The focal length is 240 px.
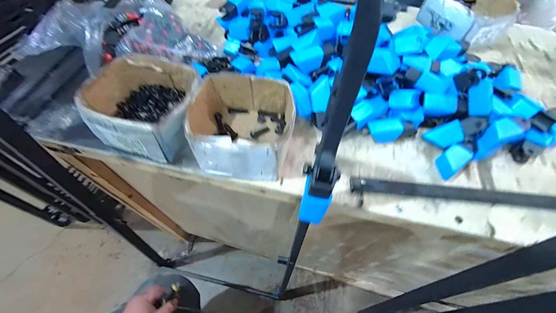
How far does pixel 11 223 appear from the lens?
1.102 m

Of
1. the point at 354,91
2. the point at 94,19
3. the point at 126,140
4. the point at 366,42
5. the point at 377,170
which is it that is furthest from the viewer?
the point at 94,19

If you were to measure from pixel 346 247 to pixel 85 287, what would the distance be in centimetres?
106.8

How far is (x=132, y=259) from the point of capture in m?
1.044

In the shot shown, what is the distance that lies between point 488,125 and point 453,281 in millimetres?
302

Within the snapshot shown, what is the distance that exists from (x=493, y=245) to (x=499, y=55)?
48.7cm

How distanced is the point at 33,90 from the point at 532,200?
868 millimetres

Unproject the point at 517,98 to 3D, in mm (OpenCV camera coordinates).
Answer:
(419, -101, 426)

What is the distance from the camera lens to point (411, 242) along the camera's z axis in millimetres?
490

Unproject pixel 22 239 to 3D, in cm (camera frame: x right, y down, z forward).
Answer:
(-110.6, 35.8, 105.8)

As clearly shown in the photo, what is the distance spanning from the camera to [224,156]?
333mm

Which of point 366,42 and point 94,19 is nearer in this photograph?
point 366,42

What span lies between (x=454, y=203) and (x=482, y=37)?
1.420 ft

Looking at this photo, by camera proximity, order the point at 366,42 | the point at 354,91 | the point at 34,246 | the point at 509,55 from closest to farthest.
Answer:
the point at 366,42 → the point at 354,91 → the point at 509,55 → the point at 34,246

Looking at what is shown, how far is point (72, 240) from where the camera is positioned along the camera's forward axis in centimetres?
105.9

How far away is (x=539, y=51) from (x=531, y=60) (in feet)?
0.171

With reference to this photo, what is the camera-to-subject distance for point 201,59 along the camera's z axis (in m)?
0.494

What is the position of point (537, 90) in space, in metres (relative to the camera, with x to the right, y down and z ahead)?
(0.551, -0.140, 0.520)

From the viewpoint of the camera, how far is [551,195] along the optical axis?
1.240 ft

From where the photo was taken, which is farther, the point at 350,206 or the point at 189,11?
the point at 189,11

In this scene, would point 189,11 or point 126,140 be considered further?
point 189,11

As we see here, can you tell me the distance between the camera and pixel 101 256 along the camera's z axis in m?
1.029

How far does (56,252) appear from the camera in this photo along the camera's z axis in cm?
103.8
